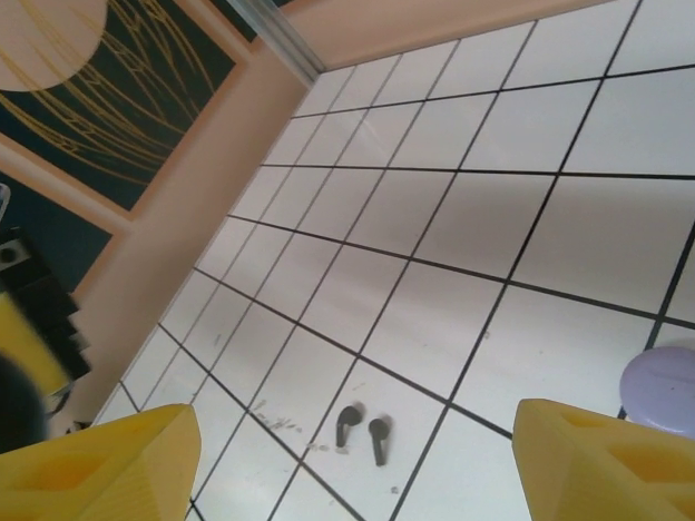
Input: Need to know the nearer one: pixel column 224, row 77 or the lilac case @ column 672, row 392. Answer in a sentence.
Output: In this photo, of pixel column 224, row 77 and the lilac case @ column 672, row 392, the one closer to the camera is the lilac case @ column 672, row 392.
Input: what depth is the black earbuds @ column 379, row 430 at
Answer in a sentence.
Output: The black earbuds @ column 379, row 430 is at a depth of 327 millimeters.
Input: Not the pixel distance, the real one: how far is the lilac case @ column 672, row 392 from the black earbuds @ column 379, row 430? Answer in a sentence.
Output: Measured in 3D, the distance from the lilac case @ column 672, row 392 to the black earbuds @ column 379, row 430 is 187 millimeters.
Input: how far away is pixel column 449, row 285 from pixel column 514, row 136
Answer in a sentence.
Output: The Euclidean distance from pixel column 514, row 136 to pixel column 449, row 285 measures 156 millimeters.
